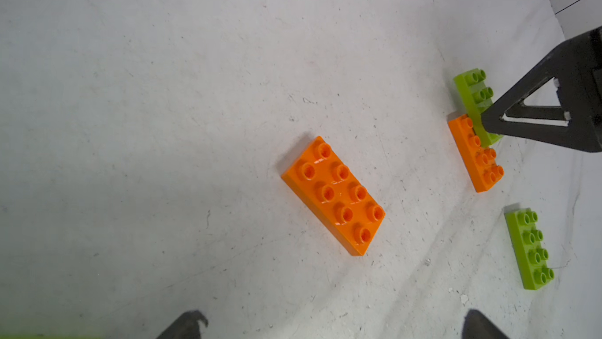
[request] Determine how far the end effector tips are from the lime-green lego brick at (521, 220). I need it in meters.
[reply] The gap is 0.252 m.
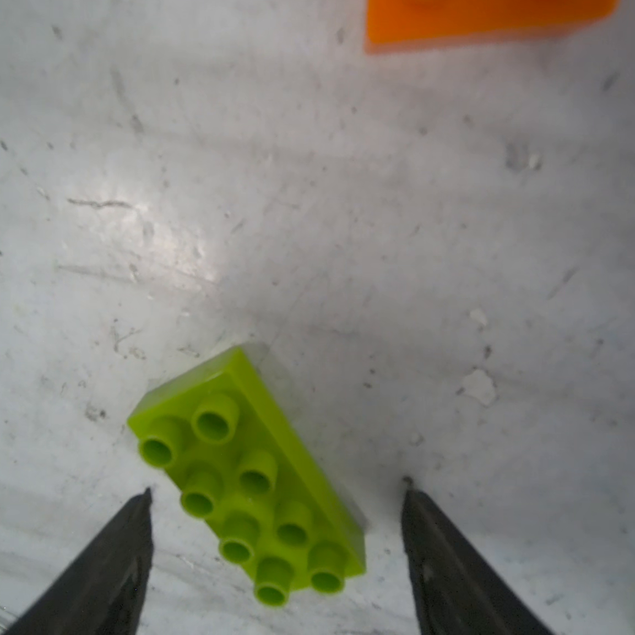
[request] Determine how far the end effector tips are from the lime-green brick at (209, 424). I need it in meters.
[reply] The gap is 0.034 m.
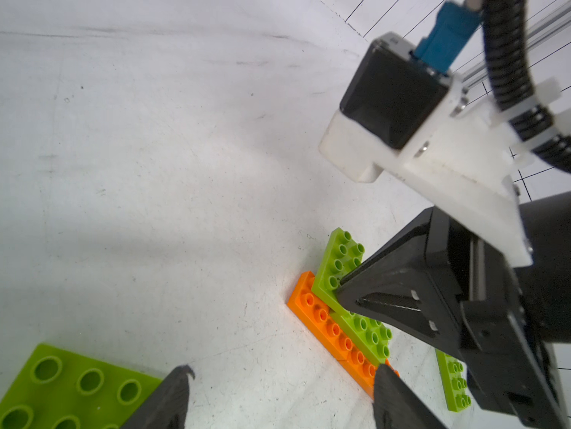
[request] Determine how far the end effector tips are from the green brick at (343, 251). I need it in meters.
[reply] The gap is 0.136 m.
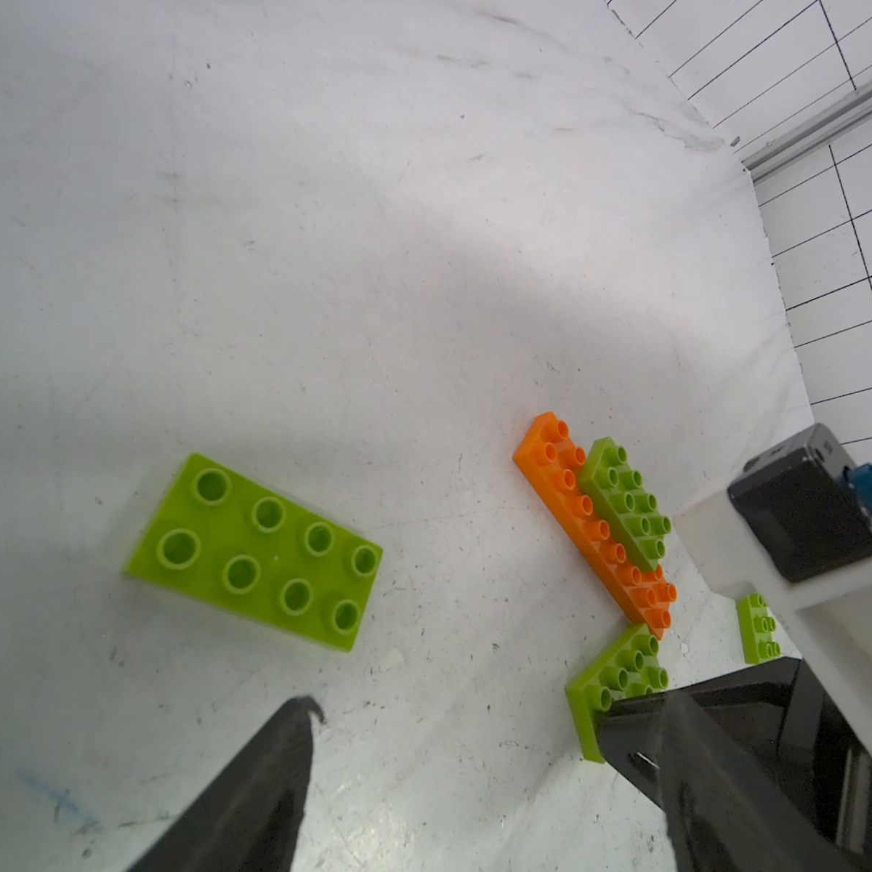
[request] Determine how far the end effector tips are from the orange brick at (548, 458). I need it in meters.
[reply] The gap is 0.141 m.
